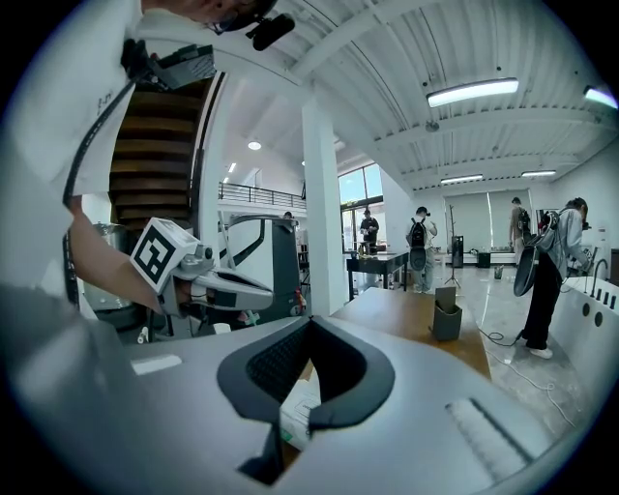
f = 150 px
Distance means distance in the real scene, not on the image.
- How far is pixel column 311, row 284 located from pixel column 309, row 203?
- 0.75 m
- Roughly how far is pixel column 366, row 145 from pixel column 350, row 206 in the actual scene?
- 4.93 m
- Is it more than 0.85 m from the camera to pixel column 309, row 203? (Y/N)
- Y
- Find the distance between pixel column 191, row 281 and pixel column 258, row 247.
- 1.17 m
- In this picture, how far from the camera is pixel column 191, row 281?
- 0.15 m
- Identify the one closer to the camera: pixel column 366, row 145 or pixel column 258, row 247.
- Pixel column 258, row 247
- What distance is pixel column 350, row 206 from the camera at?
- 7.02 m
